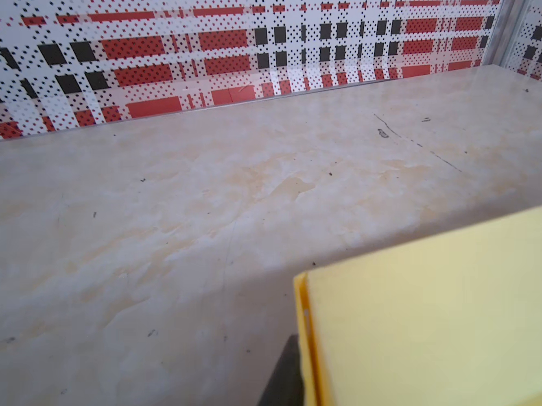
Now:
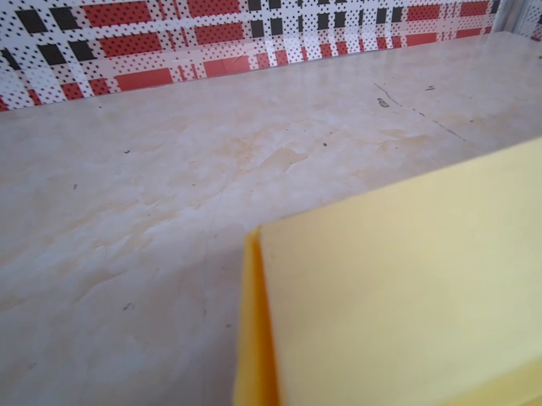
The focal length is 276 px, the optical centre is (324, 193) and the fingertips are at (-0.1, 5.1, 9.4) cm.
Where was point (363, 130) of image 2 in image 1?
[366, 160]
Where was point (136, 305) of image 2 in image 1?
[159, 331]
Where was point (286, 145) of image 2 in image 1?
[294, 174]
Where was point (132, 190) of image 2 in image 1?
[150, 218]
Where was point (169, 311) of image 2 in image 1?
[191, 337]
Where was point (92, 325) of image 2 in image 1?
[118, 351]
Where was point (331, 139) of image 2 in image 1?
[335, 169]
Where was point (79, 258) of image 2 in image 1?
[103, 285]
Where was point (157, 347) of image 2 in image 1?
[182, 372]
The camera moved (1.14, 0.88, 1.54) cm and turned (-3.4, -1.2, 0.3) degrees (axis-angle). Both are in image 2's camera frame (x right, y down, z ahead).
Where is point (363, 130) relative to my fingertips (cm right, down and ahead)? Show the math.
In image 1: (366, 160)
Lens distortion: small, but non-square pixels can throw off triangulation
Depth by eye ≈ 28.1 cm
Right of the camera ≈ 4.0 cm
Down from the camera ≈ -6.0 cm
Offset = (right, down, depth) - fingertips = (4.0, -6.0, 28.1) - (-0.1, 5.1, 9.4) = (4.1, -11.1, 18.7) cm
Is that point where the fingertips would close? no
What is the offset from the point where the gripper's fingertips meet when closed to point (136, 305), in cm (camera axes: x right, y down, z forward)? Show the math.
In image 1: (159, 331)
Lens distortion: small
Corrected for the turn = (159, 331) rotated by (3.4, 1.2, -0.3) degrees = (172, 310)
Disparity in x = 172 - 136 = 36 px
Pixels from centre = 172 - 324 = -152 px
Depth = (focal length × move right - pixels from centre × move ahead) / disparity = (276 × 1.14 - (-152) × 1.54) / 36 = (314.64 - (-234.08)) / 36 = 548.72 / 36 = 15.2 cm
Right of the camera ≈ -10.4 cm
Down from the camera ≈ 5.8 cm
Offset = (right, down, depth) - fingertips = (-10.4, 5.8, 15.2) - (-0.1, 5.1, 9.4) = (-10.3, 0.7, 5.8) cm
Is that point where the fingertips would close? no
